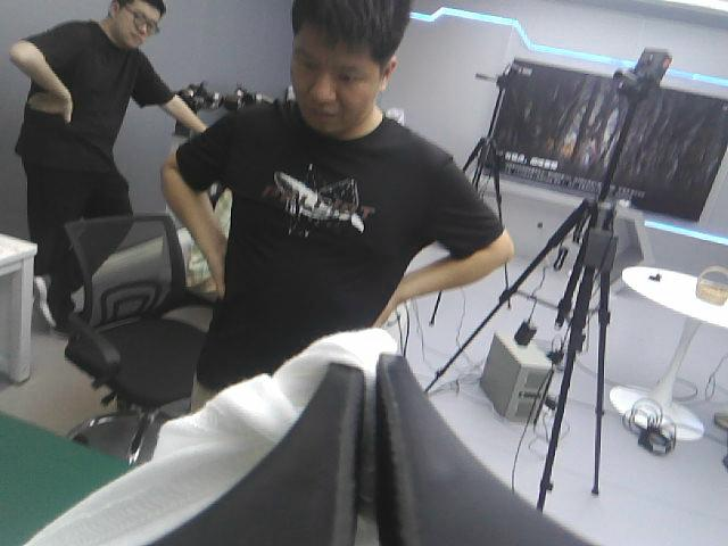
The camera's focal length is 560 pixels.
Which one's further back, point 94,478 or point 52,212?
point 52,212
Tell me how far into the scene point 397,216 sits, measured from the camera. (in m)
0.97m
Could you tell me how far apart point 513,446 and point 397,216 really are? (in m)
1.78m
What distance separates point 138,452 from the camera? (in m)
2.09m
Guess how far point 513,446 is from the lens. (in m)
2.39m
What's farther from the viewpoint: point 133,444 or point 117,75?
point 117,75
